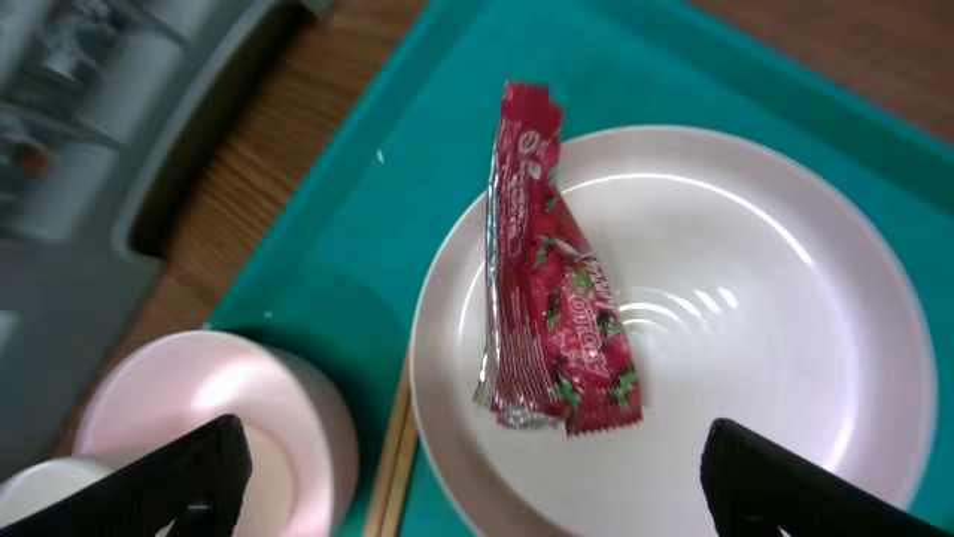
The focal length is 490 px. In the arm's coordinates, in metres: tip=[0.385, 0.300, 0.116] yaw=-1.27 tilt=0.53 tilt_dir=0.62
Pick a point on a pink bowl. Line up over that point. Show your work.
Pink bowl: at (200, 375)
Going straight down, the gripper lands at: (519, 373)
Gap right in the picture ~ -0.150 m
Gap up in the picture ~ -0.007 m
Picture right, in the arm's axes = (cos(yaw), sin(yaw)) = (cos(-1.27), sin(-1.27)) = (0.296, -0.955)
Picture up, in the arm's axes = (-sin(yaw), cos(yaw)) = (0.955, 0.296)
Move = gap right * picture right + gap up * picture up = -0.150 * (0.296, -0.955) + (-0.007) * (0.955, 0.296) = (-0.051, 0.141) m
New position = tip + move = (0.385, 0.300) + (-0.051, 0.141) = (0.334, 0.441) m
Distance to move = sqrt((-0.051)**2 + 0.141**2) = 0.150 m
Already lined up (within 0.02 m)? 0.150 >= 0.02, so no
